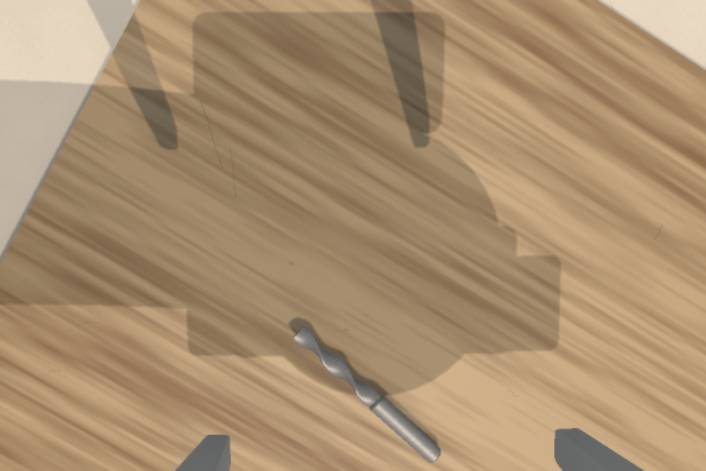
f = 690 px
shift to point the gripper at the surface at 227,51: Left by 4.5 centimetres, up by 9.9 centimetres
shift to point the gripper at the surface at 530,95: Right by 4.9 centimetres, up by 8.5 centimetres
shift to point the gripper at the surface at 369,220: Left by 0.1 centimetres, up by 4.7 centimetres
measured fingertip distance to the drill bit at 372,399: 7.3 centimetres
